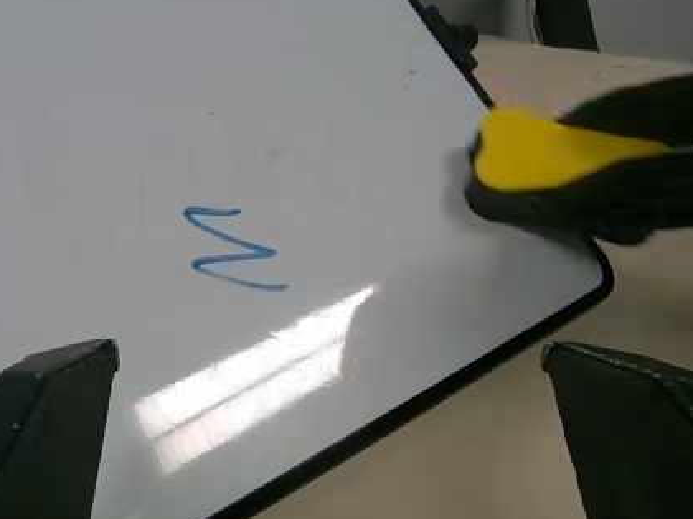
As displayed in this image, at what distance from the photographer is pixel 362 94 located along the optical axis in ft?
0.81

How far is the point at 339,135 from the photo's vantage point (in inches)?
9.08

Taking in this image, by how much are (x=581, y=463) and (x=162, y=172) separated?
0.14 metres

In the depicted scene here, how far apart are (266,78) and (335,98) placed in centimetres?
2.6

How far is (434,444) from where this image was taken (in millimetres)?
199

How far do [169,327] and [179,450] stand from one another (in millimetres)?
34

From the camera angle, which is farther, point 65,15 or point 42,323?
point 65,15

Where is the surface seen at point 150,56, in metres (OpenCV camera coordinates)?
(-0.065, -0.067, 0.213)

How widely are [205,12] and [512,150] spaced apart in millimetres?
119

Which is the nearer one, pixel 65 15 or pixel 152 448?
pixel 152 448

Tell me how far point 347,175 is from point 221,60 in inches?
2.34

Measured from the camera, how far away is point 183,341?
17.1cm

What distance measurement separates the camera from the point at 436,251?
0.23m

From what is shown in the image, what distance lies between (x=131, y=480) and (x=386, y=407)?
7.6cm

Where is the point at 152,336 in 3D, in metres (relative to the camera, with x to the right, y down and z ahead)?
(-0.052, 0.021, 0.168)

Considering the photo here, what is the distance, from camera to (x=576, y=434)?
99mm

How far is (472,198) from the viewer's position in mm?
238

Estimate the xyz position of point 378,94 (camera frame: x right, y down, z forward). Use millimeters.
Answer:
(11, -62, 249)

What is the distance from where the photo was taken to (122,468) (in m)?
0.15

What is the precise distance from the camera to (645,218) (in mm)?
215
